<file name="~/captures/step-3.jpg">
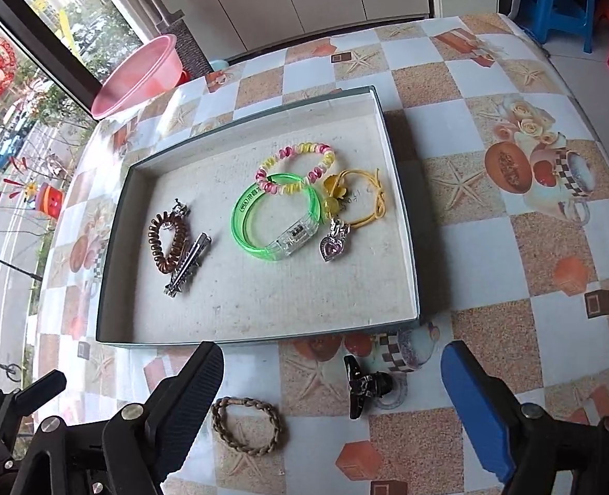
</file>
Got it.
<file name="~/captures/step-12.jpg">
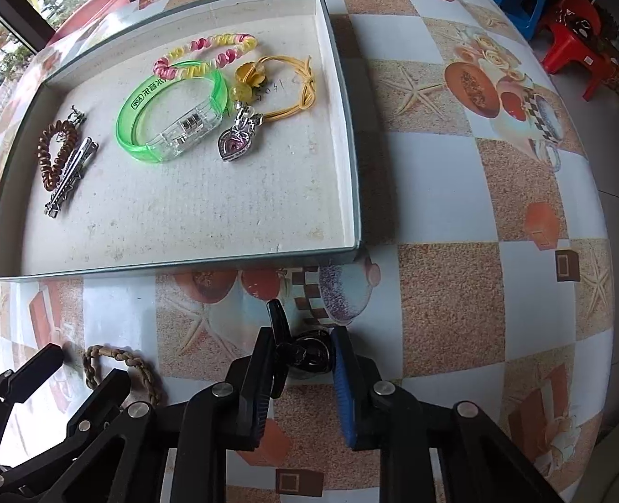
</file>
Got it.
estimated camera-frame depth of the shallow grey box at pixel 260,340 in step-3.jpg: 21 cm.
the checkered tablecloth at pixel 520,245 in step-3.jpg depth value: 20 cm.
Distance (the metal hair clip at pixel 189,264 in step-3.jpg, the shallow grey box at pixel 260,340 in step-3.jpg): 11 cm.
